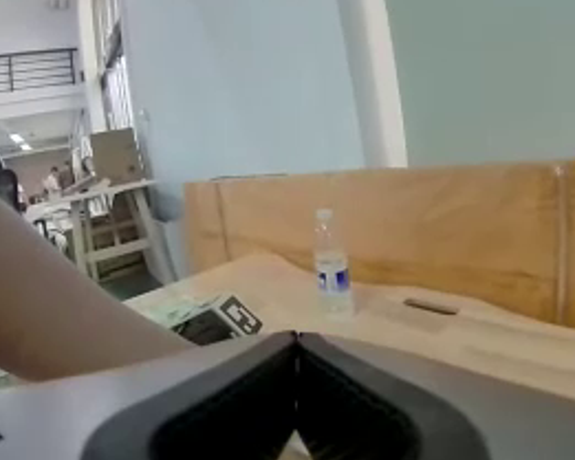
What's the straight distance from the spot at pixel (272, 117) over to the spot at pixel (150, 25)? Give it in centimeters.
150.0 centimeters
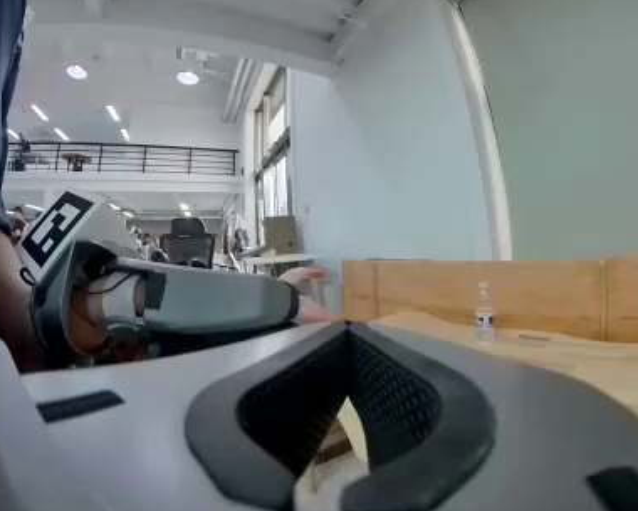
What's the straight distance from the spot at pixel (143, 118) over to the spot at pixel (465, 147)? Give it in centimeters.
793.9 centimeters
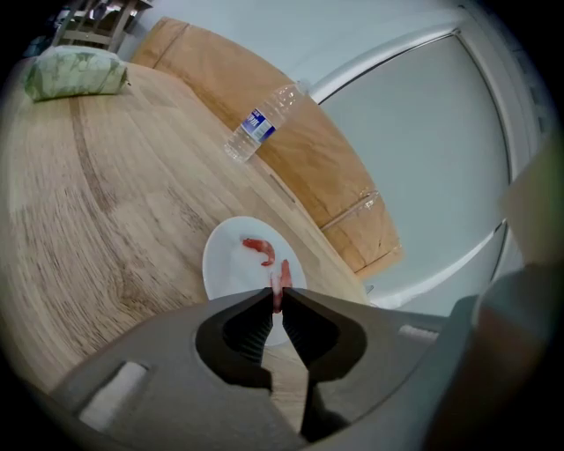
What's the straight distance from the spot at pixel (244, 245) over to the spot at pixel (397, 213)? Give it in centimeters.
87.9 centimeters
